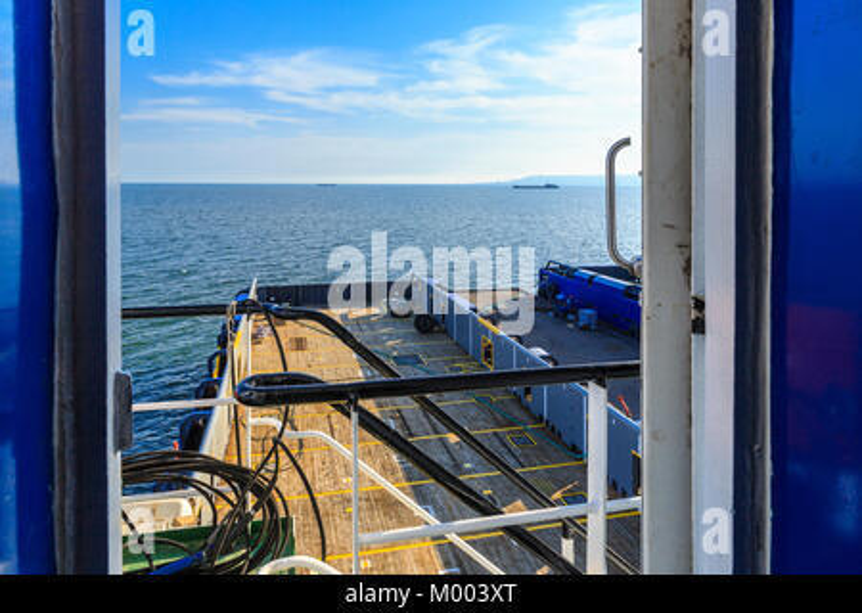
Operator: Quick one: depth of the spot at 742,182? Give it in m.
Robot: 2.02
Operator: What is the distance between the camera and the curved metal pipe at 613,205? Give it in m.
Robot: 2.40
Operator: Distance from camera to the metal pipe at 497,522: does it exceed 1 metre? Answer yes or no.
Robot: Yes.
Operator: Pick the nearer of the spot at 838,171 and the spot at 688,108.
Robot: spot at 838,171
